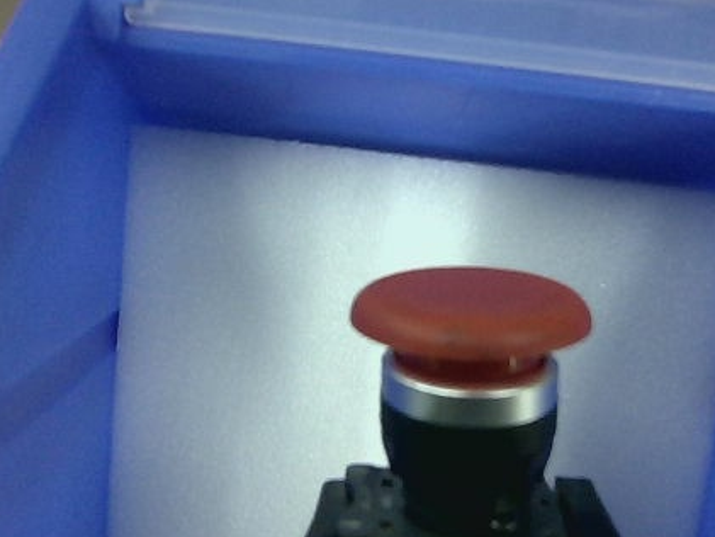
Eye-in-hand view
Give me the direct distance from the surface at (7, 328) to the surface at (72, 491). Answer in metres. That's roughly 0.065 meters.
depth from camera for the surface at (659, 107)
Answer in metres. Around 0.179 meters.
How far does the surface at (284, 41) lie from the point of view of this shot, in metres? The surface at (284, 41) sits about 0.176 meters away.
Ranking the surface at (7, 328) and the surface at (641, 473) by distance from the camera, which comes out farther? That would be the surface at (641, 473).
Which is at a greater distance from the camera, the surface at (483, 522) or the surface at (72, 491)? Looks like the surface at (72, 491).
